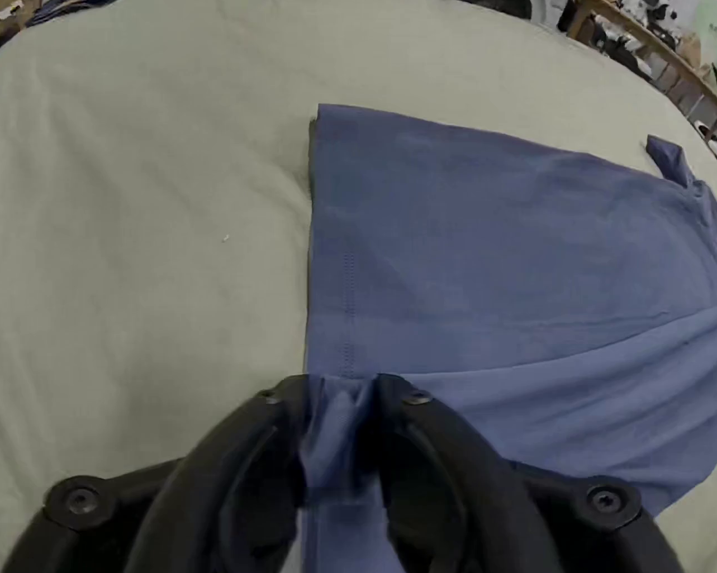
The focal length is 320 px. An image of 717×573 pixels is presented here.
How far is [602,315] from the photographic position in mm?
180

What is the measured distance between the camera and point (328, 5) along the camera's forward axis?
34.2cm

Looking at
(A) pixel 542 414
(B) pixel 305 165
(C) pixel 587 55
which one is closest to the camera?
(A) pixel 542 414

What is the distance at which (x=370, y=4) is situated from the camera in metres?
0.375

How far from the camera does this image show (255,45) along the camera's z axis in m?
0.251

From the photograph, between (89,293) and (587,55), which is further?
(587,55)

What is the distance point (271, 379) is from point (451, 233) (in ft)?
0.410

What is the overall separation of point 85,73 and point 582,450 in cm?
53.6

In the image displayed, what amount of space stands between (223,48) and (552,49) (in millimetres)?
634

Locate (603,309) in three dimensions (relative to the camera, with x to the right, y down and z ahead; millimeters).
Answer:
(170, 23, 182)

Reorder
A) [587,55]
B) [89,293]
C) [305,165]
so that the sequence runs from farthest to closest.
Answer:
[587,55] → [305,165] → [89,293]

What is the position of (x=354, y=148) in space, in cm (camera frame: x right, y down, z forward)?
(-0.2, -8.8, 19.1)

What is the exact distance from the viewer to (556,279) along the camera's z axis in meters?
0.183

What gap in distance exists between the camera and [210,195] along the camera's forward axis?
16.5 centimetres

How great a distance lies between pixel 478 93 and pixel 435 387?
284mm

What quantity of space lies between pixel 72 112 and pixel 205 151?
16.7 cm

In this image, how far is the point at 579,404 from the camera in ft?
0.516

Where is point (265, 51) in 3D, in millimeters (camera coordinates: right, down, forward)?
(-91, -230, 246)

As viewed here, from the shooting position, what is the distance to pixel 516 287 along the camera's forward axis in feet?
0.578

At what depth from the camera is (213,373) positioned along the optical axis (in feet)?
0.424

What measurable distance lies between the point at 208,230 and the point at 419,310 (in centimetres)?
12.0

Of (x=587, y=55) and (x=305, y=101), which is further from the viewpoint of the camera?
(x=587, y=55)

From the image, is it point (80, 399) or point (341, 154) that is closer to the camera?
point (80, 399)
